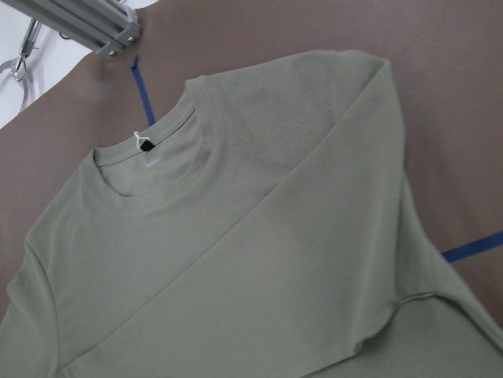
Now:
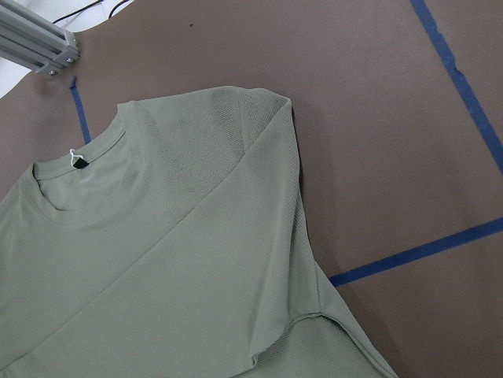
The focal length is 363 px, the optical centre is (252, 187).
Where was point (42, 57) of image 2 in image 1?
[103, 36]
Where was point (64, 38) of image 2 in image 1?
[126, 15]
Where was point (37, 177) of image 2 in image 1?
[98, 163]
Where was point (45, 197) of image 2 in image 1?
[108, 183]
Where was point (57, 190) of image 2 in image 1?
[121, 175]
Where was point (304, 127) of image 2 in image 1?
[402, 90]
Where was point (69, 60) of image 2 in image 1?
[130, 38]
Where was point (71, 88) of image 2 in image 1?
[133, 68]
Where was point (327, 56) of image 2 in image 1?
[426, 12]
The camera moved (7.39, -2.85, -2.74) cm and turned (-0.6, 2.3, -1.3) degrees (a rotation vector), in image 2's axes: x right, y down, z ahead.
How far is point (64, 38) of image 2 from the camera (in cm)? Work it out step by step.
Same point in image 1: (126, 15)
Lens distortion: small
Corrected for the turn = (126, 15) rotated by (0.6, -2.3, 1.3) degrees = (113, 5)
Shift in x = 113 - 64 = 49 px
Pixels from centre = 113 - 252 = -139 px
Depth = (focal length * move right - pixels from centre * move ahead) / shift = (363 * 7.39 - (-139) * (-2.74)) / 49 = (2682.57 - 380.86) / 49 = 2301.71 / 49 = 47.0 cm
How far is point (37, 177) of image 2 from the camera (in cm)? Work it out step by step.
Same point in image 1: (98, 163)
Lens distortion: small
Corrected for the turn = (98, 163) rotated by (0.6, -2.3, 1.3) degrees = (81, 155)
Shift in x = 81 - 37 = 44 px
Pixels from centre = 81 - 252 = -171 px
Depth = (focal length * move right - pixels from centre * move ahead) / shift = (363 * 7.39 - (-171) * (-2.74)) / 44 = (2682.57 - 468.54) / 44 = 2214.03 / 44 = 50.3 cm
